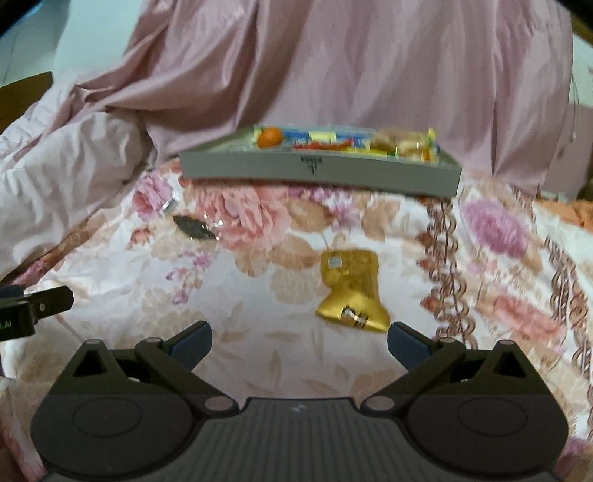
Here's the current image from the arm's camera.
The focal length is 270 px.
[request] How far away does the pastry packet at column 404, row 146 sit from the point where this was shot?
[reply] Measured from the camera, the pastry packet at column 404, row 146 is 284 millimeters away.
[request] From where the camera is, is the bedsheet at column 259, row 352 the more distant one compared to the orange fruit at column 270, row 137? Yes or no?
[reply] no
[request] What is the depth value of the grey box at column 322, row 168?
[reply] The grey box at column 322, row 168 lies at roughly 283 millimeters from the camera.
[request] How much greater is the camera distance to the dark foil packet at column 192, row 228 than to the gold snack packet at column 352, row 293?
[reply] The dark foil packet at column 192, row 228 is farther from the camera than the gold snack packet at column 352, row 293 by 109 millimeters.
[request] For the spot at pixel column 231, row 241 and the spot at pixel column 182, row 372, how much farther from the camera is the first?
[reply] The camera's distance to the spot at pixel column 231, row 241 is greater than its distance to the spot at pixel column 182, row 372 by 261 millimeters.
[request] Can you see whether the spot at pixel column 190, row 182 or the spot at pixel column 277, row 449 is farther from the camera?
[reply] Out of the spot at pixel column 190, row 182 and the spot at pixel column 277, row 449, the one further from the camera is the spot at pixel column 190, row 182.
[request] Checking: how far is the spot at pixel column 328, row 260 from my camera right now?
[reply] Relative to the camera, the spot at pixel column 328, row 260 sits at a depth of 289 millimeters.
[request] Range to the spot at pixel column 300, row 313?
[reply] Seen from the camera, the spot at pixel column 300, row 313 lies at a depth of 240 millimeters.
